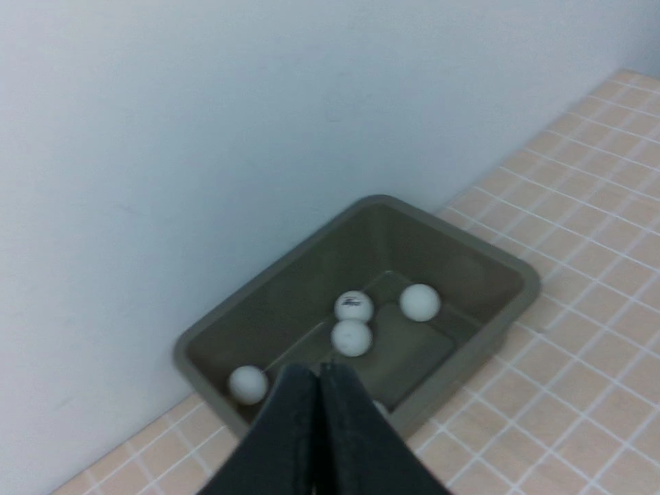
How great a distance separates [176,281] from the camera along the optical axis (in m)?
0.590

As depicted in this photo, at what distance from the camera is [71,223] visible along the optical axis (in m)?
0.494

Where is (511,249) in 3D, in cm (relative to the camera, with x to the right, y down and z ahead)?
(20.7, 0.3, 71.7)

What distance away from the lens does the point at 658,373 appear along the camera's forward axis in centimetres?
57.5

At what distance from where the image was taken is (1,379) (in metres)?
0.523

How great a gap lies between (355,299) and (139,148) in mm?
278

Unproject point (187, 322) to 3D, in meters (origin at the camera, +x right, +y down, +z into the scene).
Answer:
(-0.145, 0.076, 0.623)

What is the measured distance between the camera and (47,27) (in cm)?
41.6

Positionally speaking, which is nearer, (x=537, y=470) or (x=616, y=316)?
(x=537, y=470)

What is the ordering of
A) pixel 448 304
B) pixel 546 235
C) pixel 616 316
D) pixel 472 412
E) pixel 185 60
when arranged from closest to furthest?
pixel 185 60 → pixel 472 412 → pixel 616 316 → pixel 448 304 → pixel 546 235

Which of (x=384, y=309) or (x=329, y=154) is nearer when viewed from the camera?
(x=329, y=154)

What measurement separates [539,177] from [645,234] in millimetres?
148

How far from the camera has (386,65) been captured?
2.070 feet

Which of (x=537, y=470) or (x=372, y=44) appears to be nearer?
(x=537, y=470)

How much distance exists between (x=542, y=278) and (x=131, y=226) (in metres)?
0.429

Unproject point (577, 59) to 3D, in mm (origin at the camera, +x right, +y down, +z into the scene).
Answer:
(327, -249, 845)

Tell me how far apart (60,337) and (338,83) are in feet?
1.143

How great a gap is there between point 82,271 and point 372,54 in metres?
0.339

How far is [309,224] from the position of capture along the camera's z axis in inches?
26.24

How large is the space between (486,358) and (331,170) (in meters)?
0.244

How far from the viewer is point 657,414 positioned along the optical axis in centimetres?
54.8

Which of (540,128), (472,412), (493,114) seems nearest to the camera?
(472,412)

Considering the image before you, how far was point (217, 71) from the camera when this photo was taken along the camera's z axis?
513 mm
